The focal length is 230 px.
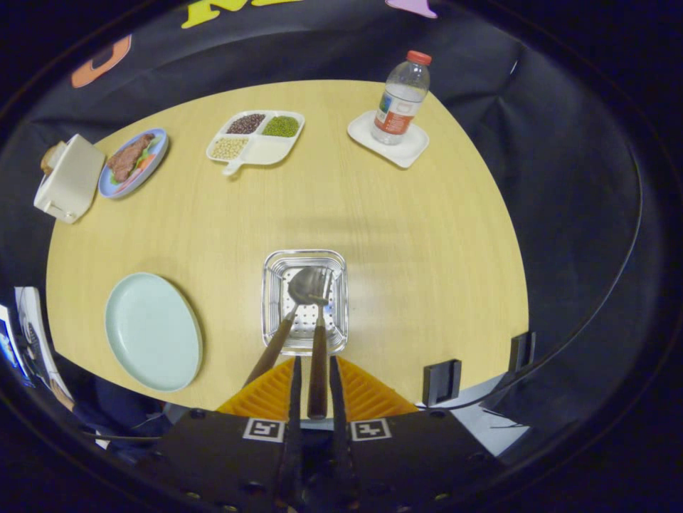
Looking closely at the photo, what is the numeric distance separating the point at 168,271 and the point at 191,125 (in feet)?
1.30

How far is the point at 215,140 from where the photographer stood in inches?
12.84

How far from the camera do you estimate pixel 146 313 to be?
0.24 metres

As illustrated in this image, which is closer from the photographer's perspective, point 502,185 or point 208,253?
point 208,253

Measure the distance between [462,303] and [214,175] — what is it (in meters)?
0.46

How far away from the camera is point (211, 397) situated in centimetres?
23.4

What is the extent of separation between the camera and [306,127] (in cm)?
36.0

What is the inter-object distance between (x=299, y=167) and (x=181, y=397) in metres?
0.47

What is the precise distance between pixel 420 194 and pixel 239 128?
357 mm

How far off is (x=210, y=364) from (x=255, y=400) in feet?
0.80

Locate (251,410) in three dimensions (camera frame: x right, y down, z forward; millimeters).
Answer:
(-37, 76, 70)

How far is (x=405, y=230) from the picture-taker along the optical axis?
0.32 m

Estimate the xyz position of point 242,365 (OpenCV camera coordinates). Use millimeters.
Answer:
(-131, 169, 256)

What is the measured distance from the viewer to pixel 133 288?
241mm

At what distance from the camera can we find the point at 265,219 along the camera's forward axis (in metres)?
0.31

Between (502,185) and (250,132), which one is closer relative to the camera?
(250,132)

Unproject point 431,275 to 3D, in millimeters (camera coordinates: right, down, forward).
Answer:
(127, 29, 304)

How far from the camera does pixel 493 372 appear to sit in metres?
0.27

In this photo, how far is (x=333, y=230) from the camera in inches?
12.25

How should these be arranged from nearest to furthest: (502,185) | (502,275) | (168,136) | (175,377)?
1. (175,377)
2. (502,275)
3. (168,136)
4. (502,185)

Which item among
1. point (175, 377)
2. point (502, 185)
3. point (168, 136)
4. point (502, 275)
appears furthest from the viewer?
point (502, 185)

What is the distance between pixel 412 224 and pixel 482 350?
0.834 feet

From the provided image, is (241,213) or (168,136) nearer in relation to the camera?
(241,213)
